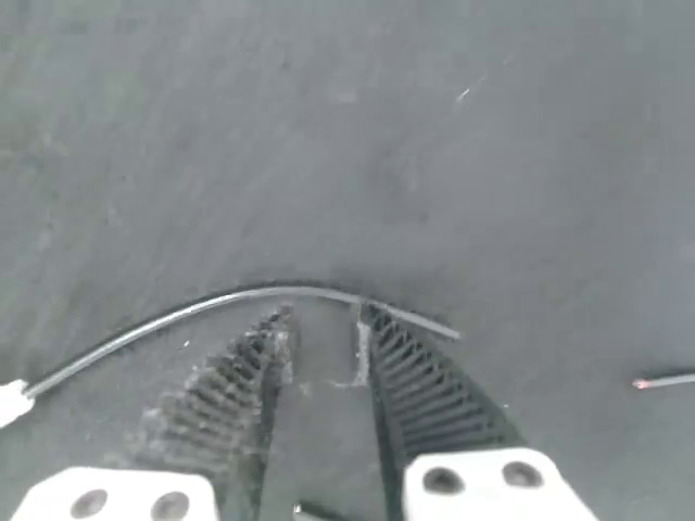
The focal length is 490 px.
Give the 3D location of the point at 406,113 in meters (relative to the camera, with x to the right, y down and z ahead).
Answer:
(0.019, -0.040, 0.140)

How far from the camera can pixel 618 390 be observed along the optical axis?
171 millimetres

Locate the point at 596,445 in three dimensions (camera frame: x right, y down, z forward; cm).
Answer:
(9.0, 6.8, 17.5)

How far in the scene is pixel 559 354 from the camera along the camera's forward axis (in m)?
0.165

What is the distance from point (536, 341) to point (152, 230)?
0.407ft

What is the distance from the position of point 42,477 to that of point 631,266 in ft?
0.632

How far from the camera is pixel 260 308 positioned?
0.476 ft

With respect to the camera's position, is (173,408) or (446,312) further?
(446,312)

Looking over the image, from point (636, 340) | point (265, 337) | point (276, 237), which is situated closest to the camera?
point (265, 337)

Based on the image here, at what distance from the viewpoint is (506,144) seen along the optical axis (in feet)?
0.482

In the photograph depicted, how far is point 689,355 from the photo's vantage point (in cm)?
17.3

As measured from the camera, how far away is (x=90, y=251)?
0.440 feet

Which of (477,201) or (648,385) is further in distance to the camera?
(648,385)

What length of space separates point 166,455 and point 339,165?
8.8 centimetres

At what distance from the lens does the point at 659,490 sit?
0.602 ft

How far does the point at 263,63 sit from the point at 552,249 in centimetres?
10.3

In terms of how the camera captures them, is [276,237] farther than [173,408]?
Yes

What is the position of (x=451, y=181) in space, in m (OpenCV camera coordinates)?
(0.033, -0.021, 0.147)

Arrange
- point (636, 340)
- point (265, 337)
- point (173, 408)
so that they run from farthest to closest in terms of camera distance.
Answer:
point (636, 340) > point (265, 337) > point (173, 408)

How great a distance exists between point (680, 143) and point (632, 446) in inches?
4.18

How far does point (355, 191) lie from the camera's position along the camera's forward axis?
5.62 inches

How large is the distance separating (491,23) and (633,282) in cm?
9.5

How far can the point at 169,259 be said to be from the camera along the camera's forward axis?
13.8 cm
